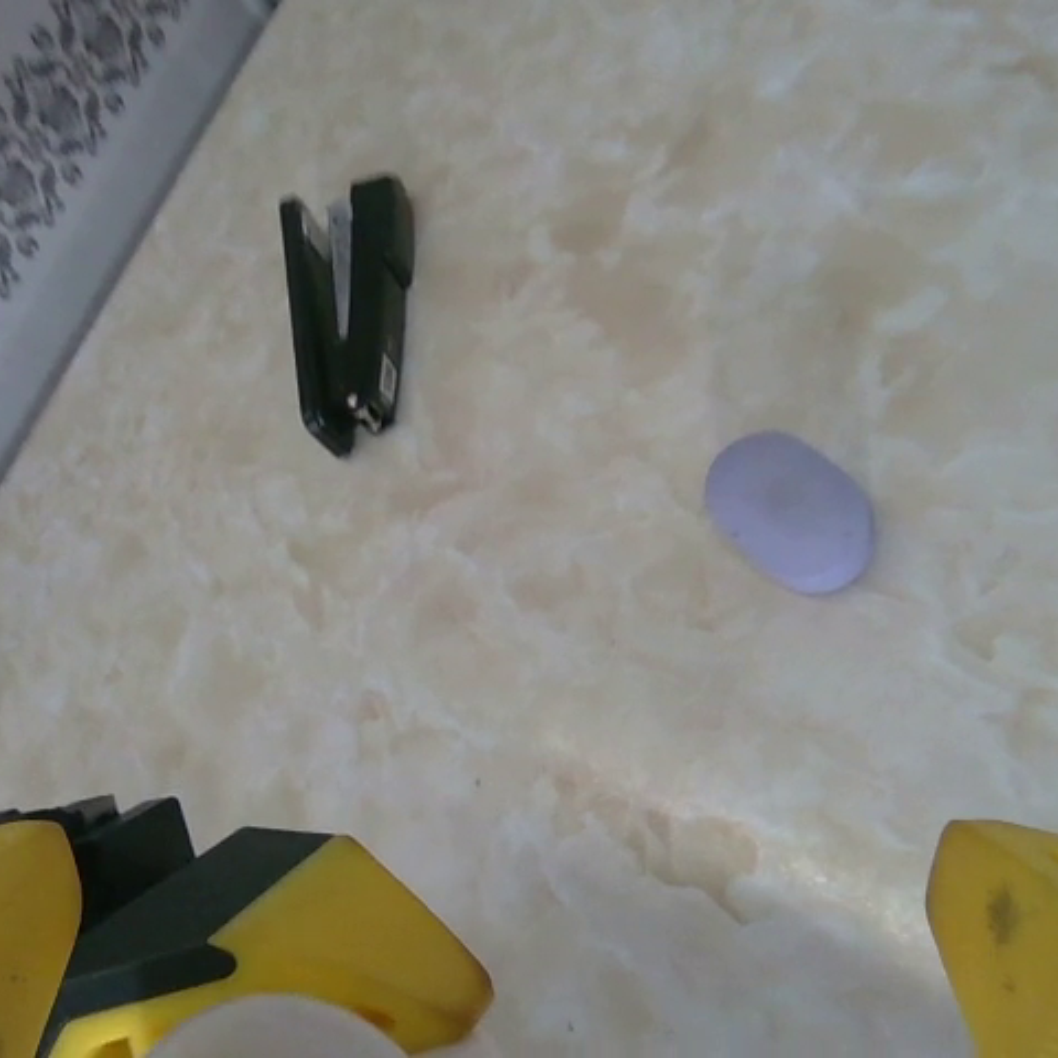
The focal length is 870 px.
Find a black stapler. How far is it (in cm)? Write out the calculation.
Pixel: (349, 270)
Opposite edges: (291, 322), (405, 310)
Span in pixels = √((405 − 291)² + (322 − 310)²) = 115 px
True span ≈ 5.6 cm
Distance = focal length × true span ÷ span in pixels = 870 × 5.6 ÷ 115 = 42.4 cm
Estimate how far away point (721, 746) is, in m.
0.291
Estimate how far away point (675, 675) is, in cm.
30.7
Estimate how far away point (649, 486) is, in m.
0.339
